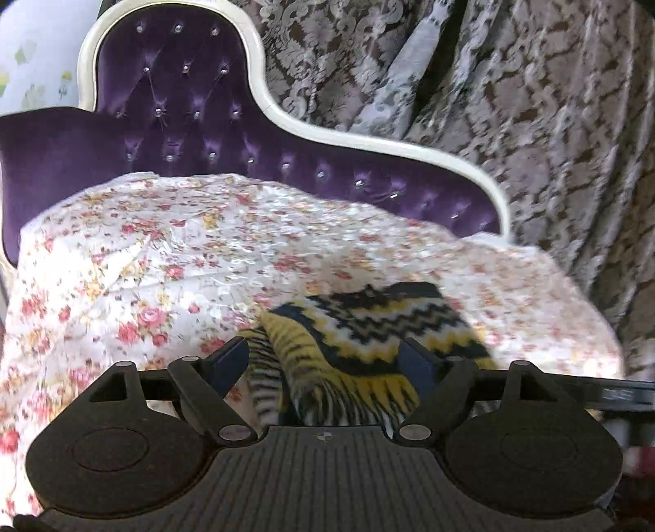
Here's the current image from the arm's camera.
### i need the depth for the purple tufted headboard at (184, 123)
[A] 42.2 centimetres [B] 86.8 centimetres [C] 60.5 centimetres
C

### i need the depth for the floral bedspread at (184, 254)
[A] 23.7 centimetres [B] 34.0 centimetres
B

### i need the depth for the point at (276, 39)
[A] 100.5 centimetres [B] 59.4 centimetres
B

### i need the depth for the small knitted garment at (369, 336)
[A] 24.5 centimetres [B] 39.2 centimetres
A

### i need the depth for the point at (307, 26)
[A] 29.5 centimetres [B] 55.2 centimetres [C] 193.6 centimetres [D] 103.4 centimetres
B

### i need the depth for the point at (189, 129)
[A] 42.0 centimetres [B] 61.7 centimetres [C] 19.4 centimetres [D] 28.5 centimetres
B

